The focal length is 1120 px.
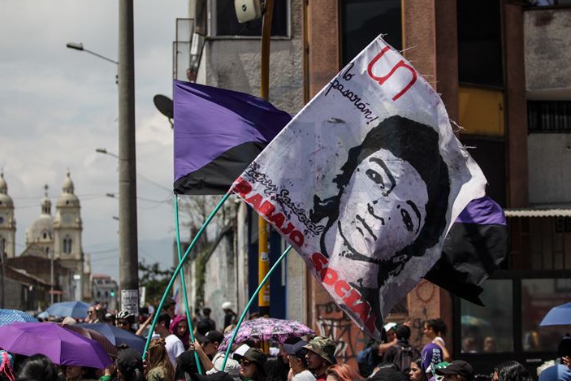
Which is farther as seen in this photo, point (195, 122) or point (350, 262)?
point (195, 122)

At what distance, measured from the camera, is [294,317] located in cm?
2146

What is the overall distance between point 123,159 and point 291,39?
22.9 ft

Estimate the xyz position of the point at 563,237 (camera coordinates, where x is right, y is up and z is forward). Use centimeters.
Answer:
(525, -89, 2113)

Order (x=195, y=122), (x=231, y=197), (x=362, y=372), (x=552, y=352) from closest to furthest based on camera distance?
(x=195, y=122)
(x=362, y=372)
(x=552, y=352)
(x=231, y=197)

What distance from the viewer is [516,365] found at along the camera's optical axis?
7.86 m

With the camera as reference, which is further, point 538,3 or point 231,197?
point 231,197

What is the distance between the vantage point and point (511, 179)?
20979 millimetres

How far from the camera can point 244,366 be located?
8757 millimetres

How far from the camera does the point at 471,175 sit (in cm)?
855

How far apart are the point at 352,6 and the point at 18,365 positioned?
12.1 m

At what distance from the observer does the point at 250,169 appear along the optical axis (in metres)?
8.22

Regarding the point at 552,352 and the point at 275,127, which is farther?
the point at 552,352

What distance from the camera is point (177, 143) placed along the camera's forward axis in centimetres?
992

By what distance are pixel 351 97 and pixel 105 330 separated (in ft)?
20.0

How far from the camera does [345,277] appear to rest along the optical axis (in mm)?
8007

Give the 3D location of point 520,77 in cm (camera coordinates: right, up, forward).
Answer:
(447, 215, 2124)

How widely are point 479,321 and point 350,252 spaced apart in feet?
41.2

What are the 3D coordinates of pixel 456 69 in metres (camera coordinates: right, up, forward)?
(3.12, 2.20, 20.34)

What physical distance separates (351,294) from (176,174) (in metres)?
2.55

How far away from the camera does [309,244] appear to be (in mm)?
8142

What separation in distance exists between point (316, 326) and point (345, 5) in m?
5.88

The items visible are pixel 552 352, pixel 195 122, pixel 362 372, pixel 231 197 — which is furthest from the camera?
pixel 231 197
